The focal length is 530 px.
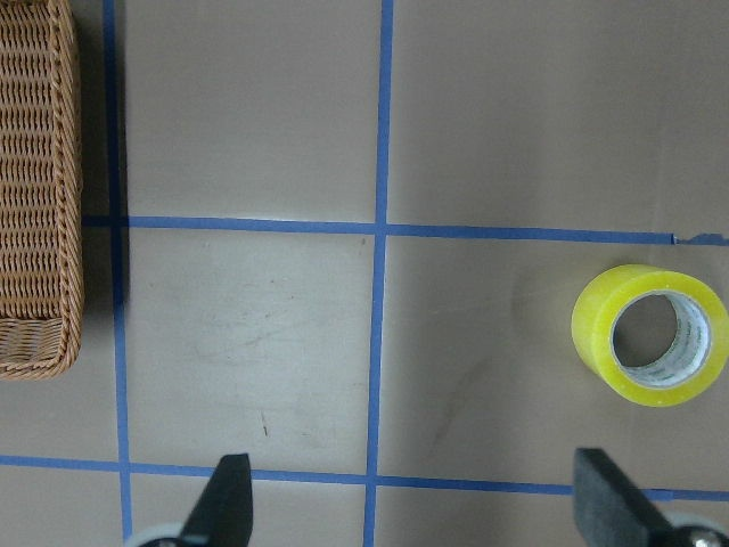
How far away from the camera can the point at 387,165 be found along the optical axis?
0.456 metres

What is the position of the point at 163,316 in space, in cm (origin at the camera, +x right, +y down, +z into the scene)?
(-19.0, 4.0, 48.5)

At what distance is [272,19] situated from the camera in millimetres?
442

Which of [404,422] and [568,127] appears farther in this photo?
[404,422]

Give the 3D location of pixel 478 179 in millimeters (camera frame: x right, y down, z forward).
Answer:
(94, -80, 454)

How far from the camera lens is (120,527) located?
0.518 meters

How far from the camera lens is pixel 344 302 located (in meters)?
0.475

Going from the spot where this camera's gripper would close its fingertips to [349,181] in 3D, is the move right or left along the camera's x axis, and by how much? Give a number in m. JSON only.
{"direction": "left", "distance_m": 0.030}

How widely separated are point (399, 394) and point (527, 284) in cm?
15.3

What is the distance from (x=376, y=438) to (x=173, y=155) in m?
0.315

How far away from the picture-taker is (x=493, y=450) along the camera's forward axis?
48.9 cm

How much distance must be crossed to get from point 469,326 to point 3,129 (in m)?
0.437

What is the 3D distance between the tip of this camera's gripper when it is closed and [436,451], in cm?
35.3

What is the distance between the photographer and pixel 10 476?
515mm

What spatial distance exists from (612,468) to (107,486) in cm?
52.0

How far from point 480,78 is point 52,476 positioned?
0.547m

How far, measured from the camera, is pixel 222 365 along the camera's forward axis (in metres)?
0.489

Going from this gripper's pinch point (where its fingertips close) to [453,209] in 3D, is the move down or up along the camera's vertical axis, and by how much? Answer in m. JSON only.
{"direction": "up", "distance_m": 0.114}

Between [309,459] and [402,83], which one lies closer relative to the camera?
[402,83]

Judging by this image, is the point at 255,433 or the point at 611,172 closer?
the point at 611,172

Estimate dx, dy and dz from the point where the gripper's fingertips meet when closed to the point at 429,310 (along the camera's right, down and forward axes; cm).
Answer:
(4.2, -2.4, 31.2)

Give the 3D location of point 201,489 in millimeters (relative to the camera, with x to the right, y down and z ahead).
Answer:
(-163, 210, 508)

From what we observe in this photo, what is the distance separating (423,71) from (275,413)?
33.3 cm

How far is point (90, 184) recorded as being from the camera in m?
0.470

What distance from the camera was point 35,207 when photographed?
0.459m
